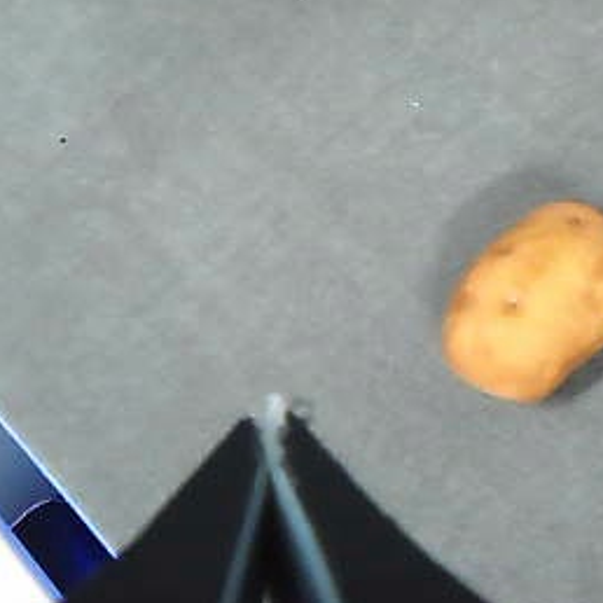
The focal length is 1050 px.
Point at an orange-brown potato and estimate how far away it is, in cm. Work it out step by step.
Position in the image: (548, 295)
Endpoints: (487, 248), (593, 354)
Size in the image = √((593 − 487)² + (354 − 248)²) = 150 px
True size ≈ 5.9 cm
Depth = focal length × true size / size in the image = 1050 × 5.9 / 150 = 41.3 cm
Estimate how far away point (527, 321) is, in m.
0.415
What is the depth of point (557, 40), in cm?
52.0
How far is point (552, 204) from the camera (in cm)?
45.1
